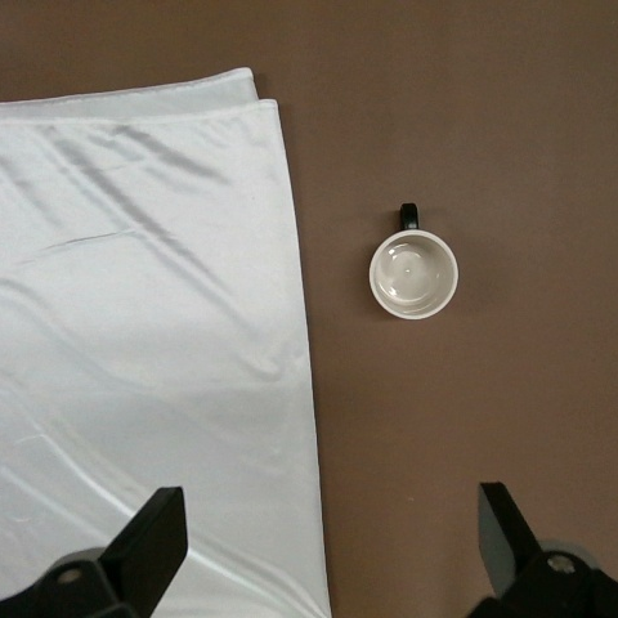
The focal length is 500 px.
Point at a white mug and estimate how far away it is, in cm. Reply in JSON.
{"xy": [412, 274], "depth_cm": 59.0}
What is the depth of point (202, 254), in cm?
59.2
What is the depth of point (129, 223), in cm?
58.9
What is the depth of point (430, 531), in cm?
63.0
